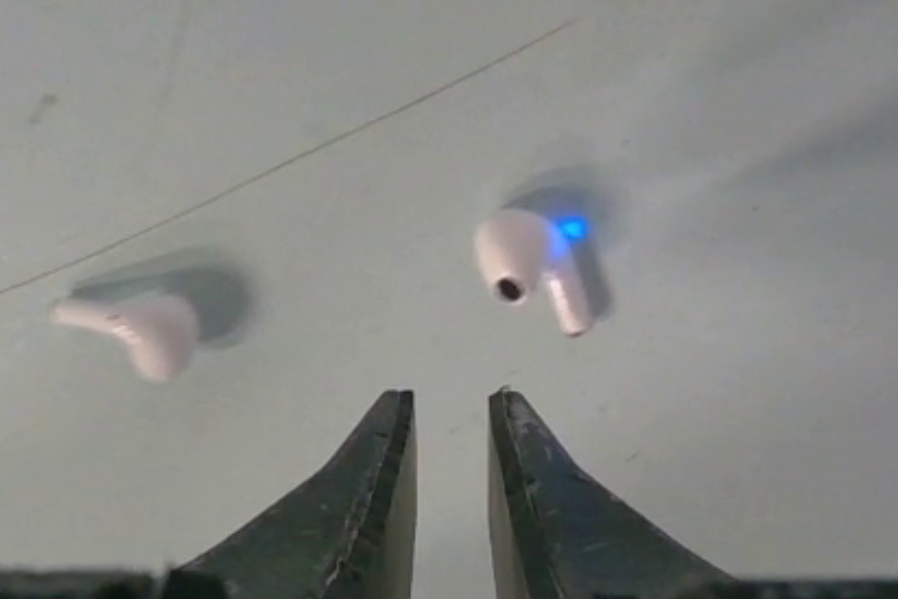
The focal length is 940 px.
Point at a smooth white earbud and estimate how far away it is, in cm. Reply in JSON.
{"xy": [525, 252], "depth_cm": 18.0}
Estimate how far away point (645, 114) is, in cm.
17.1
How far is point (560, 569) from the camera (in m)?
0.077
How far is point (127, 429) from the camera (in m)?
0.210
